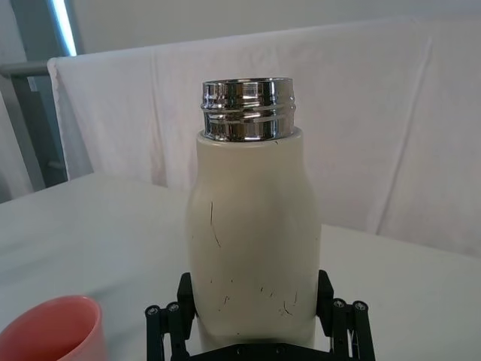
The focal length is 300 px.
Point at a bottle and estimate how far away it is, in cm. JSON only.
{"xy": [252, 227], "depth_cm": 11.9}
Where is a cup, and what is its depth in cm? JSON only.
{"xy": [61, 330], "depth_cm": 23.8}
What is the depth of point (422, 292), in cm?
34.1
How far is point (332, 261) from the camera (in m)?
0.405
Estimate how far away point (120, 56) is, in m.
0.707
